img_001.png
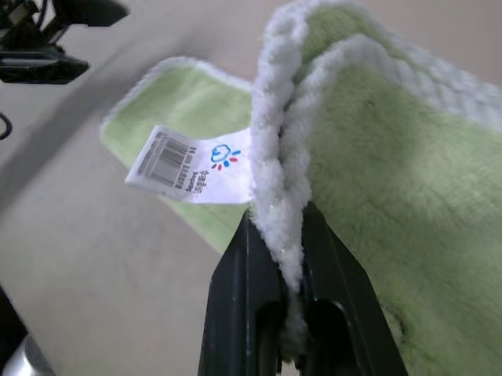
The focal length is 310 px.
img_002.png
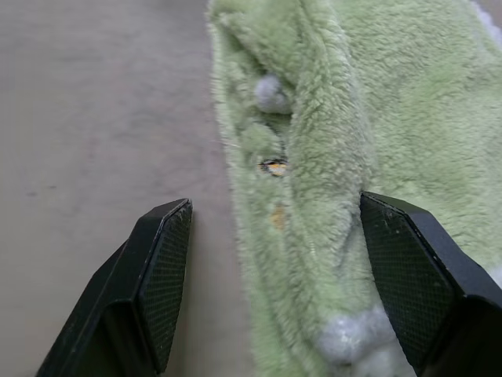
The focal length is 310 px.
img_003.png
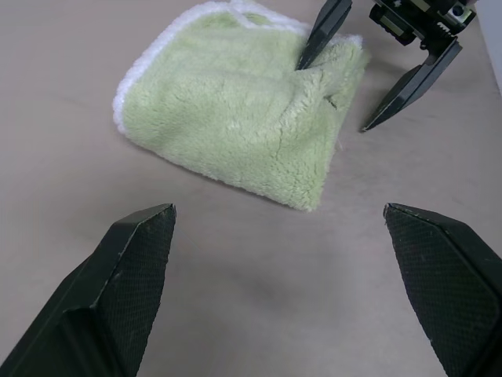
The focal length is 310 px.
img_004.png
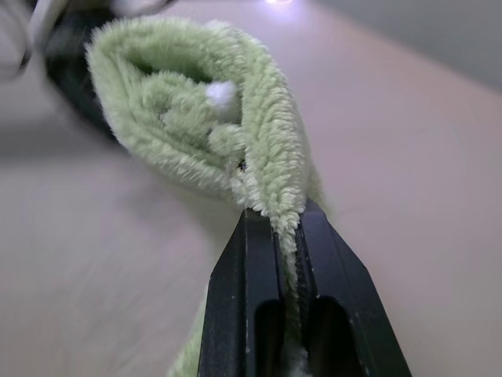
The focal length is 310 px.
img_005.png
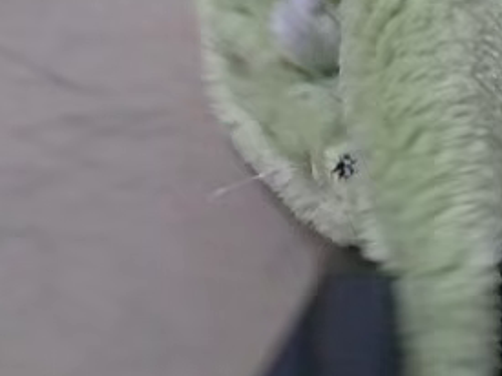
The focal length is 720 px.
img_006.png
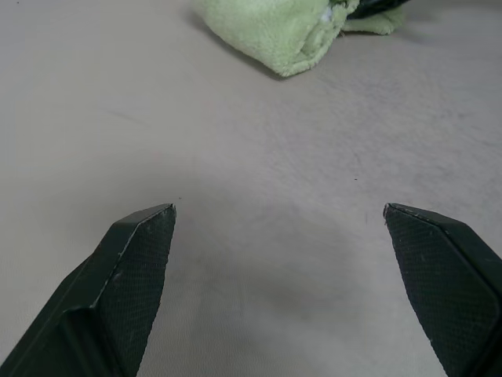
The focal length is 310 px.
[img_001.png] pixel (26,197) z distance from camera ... 30 cm
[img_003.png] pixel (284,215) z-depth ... 16 cm
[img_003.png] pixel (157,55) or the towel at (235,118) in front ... The towel at (235,118)
